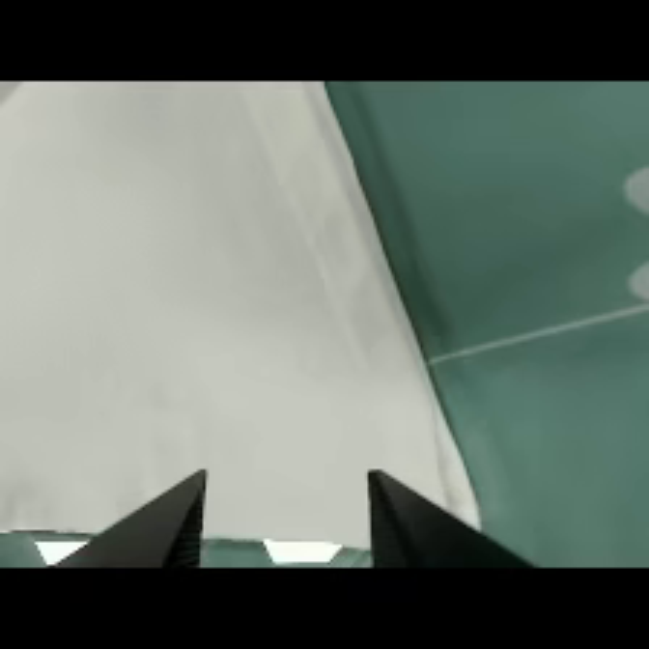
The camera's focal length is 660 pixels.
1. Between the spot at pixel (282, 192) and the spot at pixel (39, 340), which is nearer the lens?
the spot at pixel (282, 192)
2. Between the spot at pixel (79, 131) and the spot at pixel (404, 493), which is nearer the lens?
the spot at pixel (404, 493)
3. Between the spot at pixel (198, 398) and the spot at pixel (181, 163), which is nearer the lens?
the spot at pixel (181, 163)
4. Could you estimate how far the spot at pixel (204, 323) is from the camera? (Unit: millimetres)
256 millimetres
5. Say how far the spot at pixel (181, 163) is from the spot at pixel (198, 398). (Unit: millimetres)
98 millimetres
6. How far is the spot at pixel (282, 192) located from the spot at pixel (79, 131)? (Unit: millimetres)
92 millimetres
